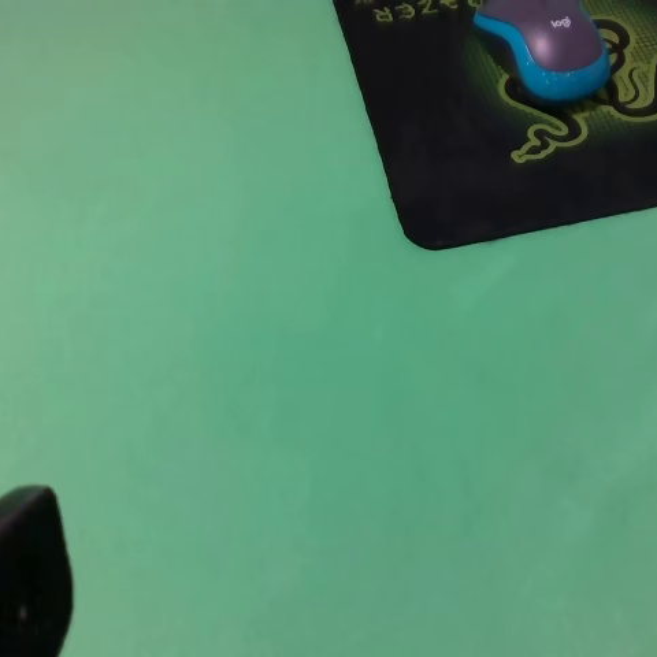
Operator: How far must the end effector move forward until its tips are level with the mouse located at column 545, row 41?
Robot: 40.4 centimetres.
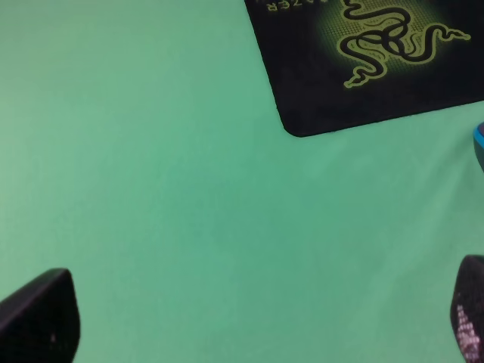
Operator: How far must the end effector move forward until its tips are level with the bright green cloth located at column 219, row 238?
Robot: 23.7 centimetres.
